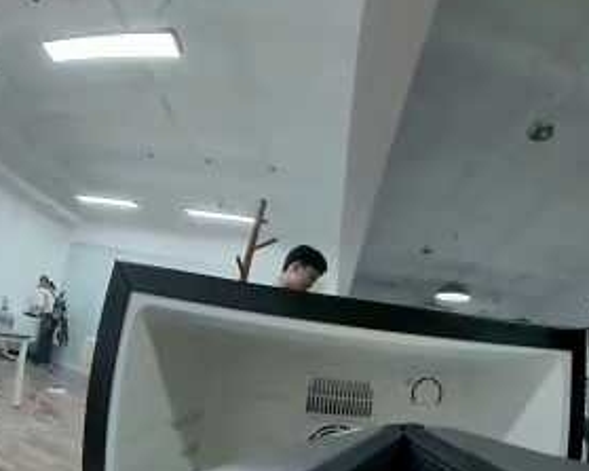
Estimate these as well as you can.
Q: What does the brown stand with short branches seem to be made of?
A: Probably wood
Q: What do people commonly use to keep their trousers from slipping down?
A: A belt
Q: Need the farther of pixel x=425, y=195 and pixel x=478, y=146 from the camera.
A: Pixel x=425, y=195, by depth.
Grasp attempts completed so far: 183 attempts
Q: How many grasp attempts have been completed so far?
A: 183 grasp attempts have been completed so far.
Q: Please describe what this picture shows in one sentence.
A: A large white compartment with a black rim fills the lower part of a bright room, with a dark-haired person partly visible behind it and ceiling lights above.
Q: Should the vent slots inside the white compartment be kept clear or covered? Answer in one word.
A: Clear
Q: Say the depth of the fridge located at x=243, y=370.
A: About 0.39 metres.
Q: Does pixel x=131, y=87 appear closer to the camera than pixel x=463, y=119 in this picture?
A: No
